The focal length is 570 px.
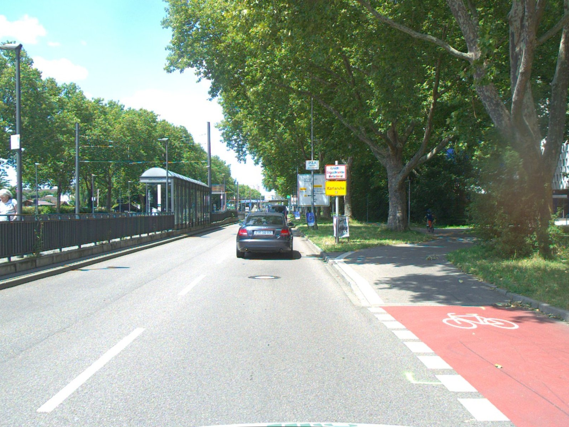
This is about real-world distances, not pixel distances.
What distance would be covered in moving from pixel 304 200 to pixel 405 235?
99.0 ft

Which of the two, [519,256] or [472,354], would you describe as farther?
[519,256]

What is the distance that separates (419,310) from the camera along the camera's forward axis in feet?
30.2

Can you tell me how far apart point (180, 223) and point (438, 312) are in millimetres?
25267

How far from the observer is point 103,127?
77.0 meters

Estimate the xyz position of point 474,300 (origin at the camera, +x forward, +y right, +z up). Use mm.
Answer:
(10227, 3385, -1480)

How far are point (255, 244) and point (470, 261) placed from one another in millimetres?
6293

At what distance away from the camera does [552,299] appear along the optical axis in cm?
931

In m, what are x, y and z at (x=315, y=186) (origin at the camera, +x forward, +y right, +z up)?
(59.83, 3.29, 2.63)

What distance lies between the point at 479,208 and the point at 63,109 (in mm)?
60289

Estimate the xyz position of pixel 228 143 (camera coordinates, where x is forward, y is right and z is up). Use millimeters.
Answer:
(68575, -6709, 7938)

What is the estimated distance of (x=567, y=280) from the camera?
10478mm

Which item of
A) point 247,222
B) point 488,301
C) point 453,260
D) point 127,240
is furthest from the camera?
point 127,240

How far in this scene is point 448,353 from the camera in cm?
627

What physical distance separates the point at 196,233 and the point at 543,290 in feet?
87.0

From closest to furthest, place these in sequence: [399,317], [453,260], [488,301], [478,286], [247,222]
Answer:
[399,317] → [488,301] → [478,286] → [453,260] → [247,222]

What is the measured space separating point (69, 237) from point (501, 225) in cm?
1140

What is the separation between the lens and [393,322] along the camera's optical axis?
805cm

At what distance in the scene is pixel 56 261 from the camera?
46.4 feet

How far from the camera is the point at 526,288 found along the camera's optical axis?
10289mm

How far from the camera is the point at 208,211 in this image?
152 ft

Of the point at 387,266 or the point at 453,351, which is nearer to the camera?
the point at 453,351

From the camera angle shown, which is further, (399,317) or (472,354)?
(399,317)
